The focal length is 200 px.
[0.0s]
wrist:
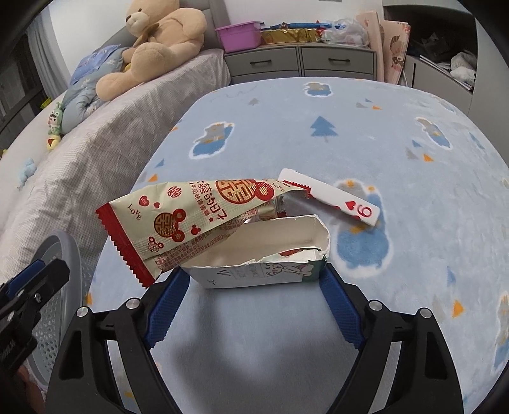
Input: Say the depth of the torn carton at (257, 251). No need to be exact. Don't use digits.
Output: one hundred twenty millimetres
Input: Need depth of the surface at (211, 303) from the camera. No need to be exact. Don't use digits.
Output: one hundred twenty-five millimetres
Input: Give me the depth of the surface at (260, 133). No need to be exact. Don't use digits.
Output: two hundred thirty-six millimetres
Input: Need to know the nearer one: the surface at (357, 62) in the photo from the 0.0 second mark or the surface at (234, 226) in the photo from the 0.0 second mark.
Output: the surface at (234, 226) in the photo from the 0.0 second mark
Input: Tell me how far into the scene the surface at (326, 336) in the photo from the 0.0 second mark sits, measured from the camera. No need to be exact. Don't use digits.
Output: ninety-eight millimetres
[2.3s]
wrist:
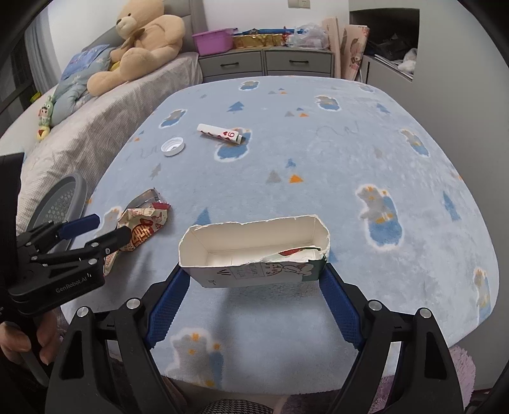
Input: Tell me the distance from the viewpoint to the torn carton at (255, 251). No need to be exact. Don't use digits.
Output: one hundred twenty-three millimetres
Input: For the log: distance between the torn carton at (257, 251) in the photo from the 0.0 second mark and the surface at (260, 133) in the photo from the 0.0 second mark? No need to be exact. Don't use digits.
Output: one hundred seventy-one millimetres
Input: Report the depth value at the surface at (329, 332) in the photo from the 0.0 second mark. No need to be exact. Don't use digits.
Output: ninety-nine millimetres
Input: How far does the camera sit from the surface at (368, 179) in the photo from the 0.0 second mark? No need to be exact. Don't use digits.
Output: one hundred sixty-one millimetres
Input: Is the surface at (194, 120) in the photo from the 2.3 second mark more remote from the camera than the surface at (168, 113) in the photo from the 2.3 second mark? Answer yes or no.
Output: no
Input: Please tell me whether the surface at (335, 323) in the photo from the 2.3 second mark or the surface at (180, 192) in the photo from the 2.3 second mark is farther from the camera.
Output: the surface at (180, 192) in the photo from the 2.3 second mark
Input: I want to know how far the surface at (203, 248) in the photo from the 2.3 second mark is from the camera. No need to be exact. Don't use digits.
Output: one hundred twenty-four millimetres
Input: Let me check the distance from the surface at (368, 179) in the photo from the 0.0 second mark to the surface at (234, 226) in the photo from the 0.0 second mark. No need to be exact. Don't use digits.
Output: one hundred thirty-nine millimetres
